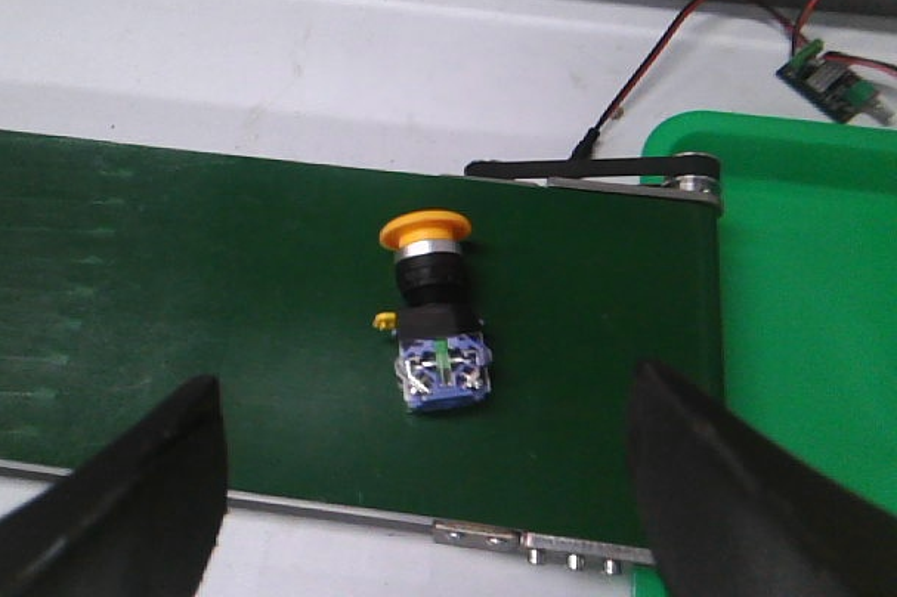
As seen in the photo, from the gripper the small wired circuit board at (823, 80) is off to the right.
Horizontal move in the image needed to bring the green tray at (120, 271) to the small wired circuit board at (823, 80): right.
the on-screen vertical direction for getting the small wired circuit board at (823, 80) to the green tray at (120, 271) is down
